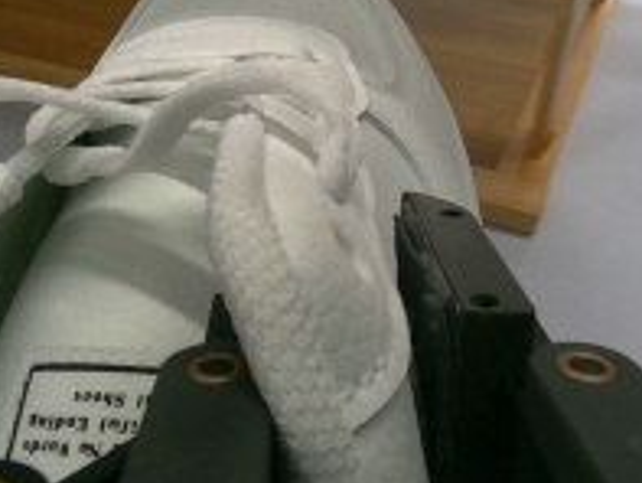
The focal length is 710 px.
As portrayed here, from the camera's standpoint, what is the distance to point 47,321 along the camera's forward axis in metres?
0.102

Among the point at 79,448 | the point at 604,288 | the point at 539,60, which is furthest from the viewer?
the point at 539,60

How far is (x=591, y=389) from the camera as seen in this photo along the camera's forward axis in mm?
70

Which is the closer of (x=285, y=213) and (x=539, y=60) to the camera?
(x=285, y=213)

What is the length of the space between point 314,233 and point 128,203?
5.3cm

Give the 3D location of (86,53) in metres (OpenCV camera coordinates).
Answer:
(-0.125, -0.100, 0.369)

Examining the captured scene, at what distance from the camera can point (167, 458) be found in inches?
2.39

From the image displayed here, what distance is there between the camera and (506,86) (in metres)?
0.331

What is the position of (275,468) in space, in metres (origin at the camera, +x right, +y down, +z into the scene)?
(-0.004, 0.021, 0.065)

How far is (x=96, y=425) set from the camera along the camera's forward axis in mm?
89

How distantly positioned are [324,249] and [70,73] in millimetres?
306

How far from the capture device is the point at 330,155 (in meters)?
0.098

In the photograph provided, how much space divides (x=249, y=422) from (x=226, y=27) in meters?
0.133

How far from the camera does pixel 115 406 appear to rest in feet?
0.299

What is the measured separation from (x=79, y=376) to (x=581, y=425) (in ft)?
0.204

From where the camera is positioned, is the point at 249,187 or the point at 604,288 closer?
the point at 249,187

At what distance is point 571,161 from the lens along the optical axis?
11.63 inches

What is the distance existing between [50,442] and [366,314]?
0.140 feet

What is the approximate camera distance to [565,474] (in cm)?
6.4

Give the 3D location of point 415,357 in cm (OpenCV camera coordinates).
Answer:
(1.1, 1.4, 8.7)

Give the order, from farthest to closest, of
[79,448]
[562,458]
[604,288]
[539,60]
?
[539,60]
[604,288]
[79,448]
[562,458]

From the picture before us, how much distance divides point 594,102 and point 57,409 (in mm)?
294

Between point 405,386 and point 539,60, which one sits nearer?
point 405,386
